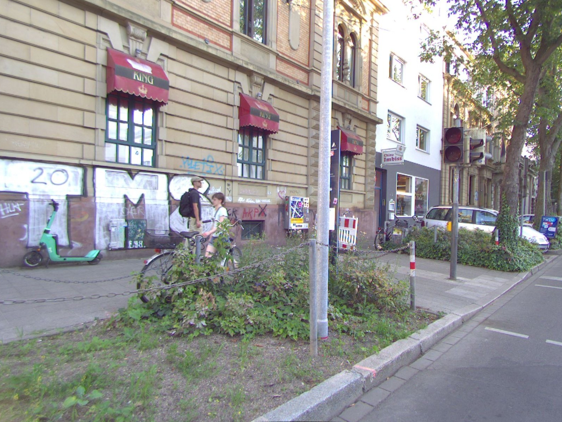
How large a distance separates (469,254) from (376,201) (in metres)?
8.22

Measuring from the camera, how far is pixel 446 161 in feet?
24.0

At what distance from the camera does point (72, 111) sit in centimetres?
712

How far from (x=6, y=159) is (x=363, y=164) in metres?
12.0

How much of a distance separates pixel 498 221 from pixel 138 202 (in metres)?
9.78

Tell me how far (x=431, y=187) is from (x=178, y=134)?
16824mm

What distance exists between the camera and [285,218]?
1123cm

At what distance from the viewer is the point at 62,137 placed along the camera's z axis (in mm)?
7075

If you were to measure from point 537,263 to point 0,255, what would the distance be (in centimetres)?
1305

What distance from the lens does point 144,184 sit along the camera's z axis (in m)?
8.17

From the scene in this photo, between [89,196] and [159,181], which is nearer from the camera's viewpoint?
[89,196]

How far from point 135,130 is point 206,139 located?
5.91 feet

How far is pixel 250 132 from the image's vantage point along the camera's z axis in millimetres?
11204

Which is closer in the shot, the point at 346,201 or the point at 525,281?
the point at 525,281

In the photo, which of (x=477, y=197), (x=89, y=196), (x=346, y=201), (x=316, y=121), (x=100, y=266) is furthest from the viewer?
(x=477, y=197)

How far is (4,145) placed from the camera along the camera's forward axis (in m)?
6.41

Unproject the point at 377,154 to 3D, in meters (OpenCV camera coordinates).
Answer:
(4.54, -2.52, 15.95)

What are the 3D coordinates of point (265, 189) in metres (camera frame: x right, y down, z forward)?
(-0.48, -0.64, 10.82)

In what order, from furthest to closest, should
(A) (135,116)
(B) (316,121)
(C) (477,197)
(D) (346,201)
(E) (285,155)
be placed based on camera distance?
(C) (477,197), (D) (346,201), (E) (285,155), (A) (135,116), (B) (316,121)

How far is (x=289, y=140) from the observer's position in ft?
38.1

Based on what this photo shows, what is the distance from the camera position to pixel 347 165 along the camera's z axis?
560 inches

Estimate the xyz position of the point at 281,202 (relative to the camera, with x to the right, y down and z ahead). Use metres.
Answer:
(0.02, -0.26, 11.37)

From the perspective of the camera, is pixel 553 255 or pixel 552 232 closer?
pixel 553 255
